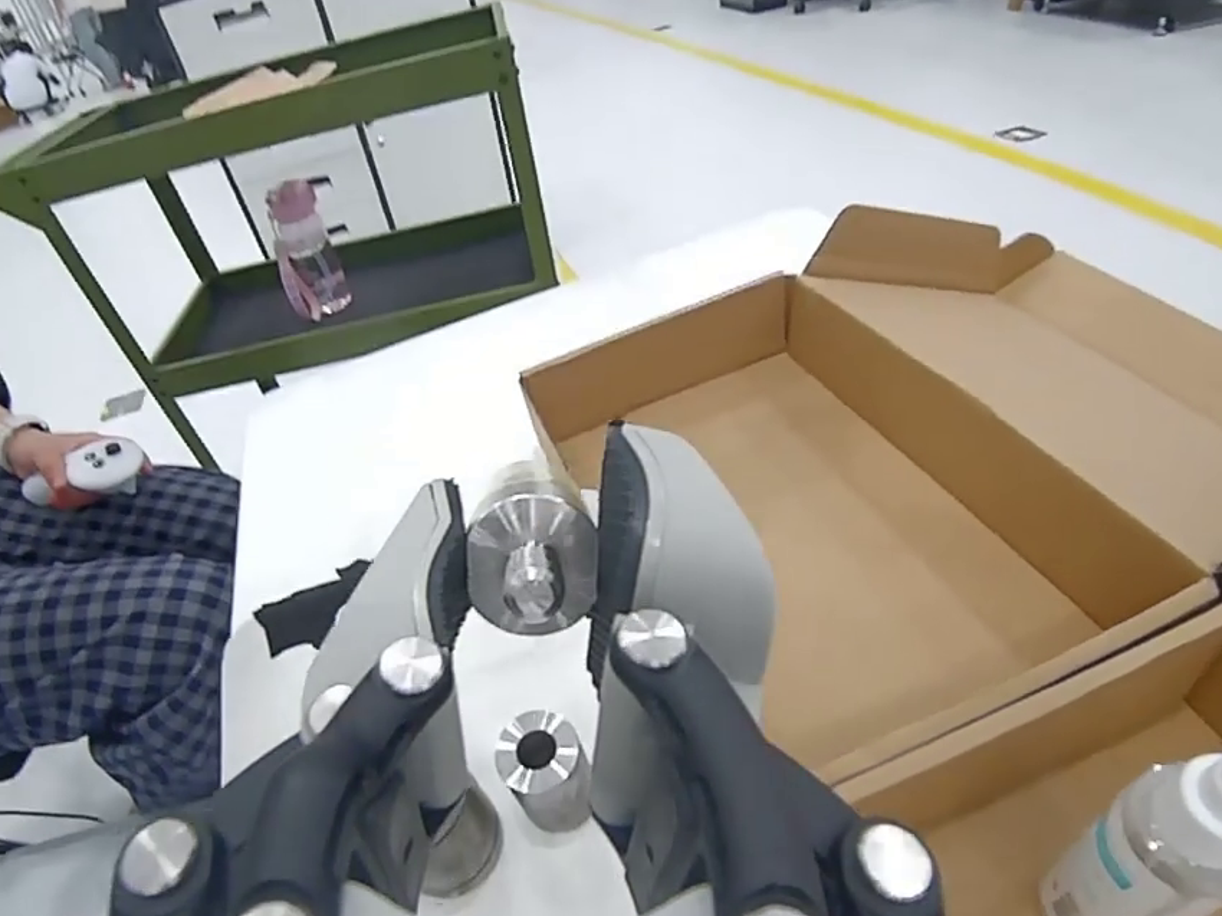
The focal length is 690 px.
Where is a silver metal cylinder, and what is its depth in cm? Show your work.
Location: (539, 757)
Opposite edges: (522, 714), (571, 831)
Span in pixels = sqrt((571 - 522)**2 + (831 - 714)**2) = 127 px
True span ~ 5.8 cm
Distance = focal length * true span / span in pixels = 690 * 5.8 / 127 = 31.5 cm
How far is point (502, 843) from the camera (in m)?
0.32
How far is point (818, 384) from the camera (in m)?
0.48
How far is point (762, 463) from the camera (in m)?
0.45
